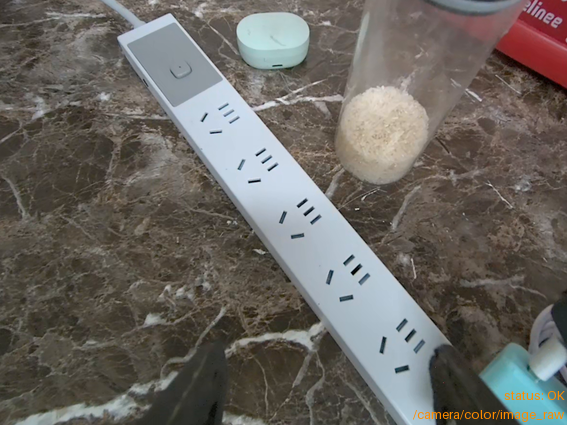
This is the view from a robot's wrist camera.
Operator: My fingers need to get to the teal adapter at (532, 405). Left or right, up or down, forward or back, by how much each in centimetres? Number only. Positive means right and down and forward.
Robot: [8.0, 4.3, 1.2]
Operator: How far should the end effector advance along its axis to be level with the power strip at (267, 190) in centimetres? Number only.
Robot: 11.0
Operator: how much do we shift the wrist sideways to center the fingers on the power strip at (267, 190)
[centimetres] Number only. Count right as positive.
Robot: -3.6
